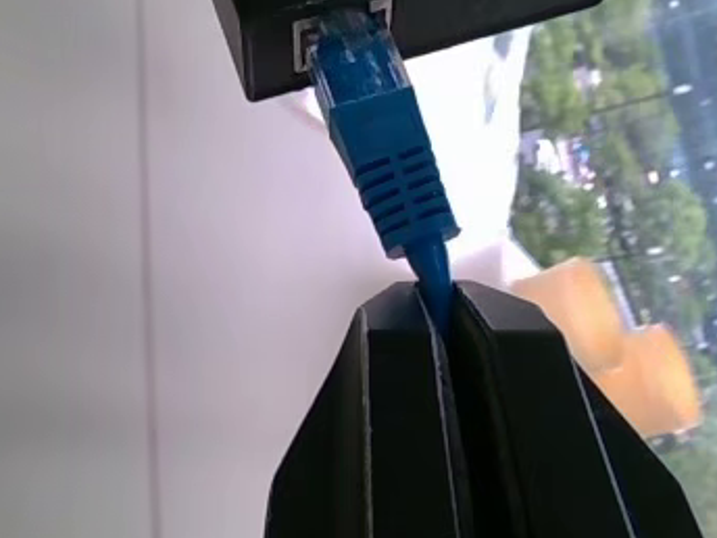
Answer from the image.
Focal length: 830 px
> Estimate how far from the lens the spot at pixel 251,17 is.
Its depth is about 0.095 m.
> Give me the difference in range between the spot at pixel 163,288 and the spot at pixel 240,17, the first being farther.
The spot at pixel 163,288 sits 0.185 m further back.
> What's the depth of the spot at pixel 126,192 in this frame?
That's 0.272 m.
